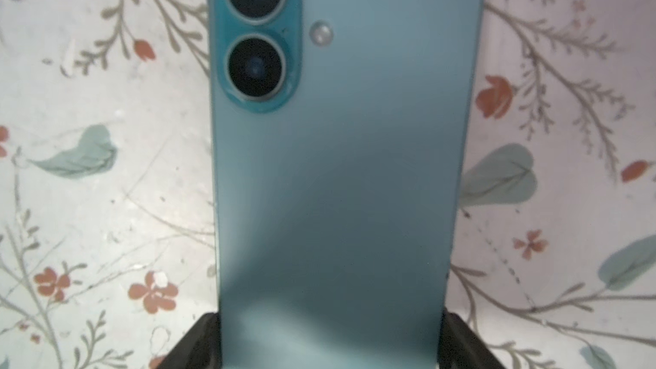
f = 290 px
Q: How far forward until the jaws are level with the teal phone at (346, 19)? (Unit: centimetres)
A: 2.5 centimetres
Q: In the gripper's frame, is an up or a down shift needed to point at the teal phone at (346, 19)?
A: up
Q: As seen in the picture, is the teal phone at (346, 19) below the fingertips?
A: no
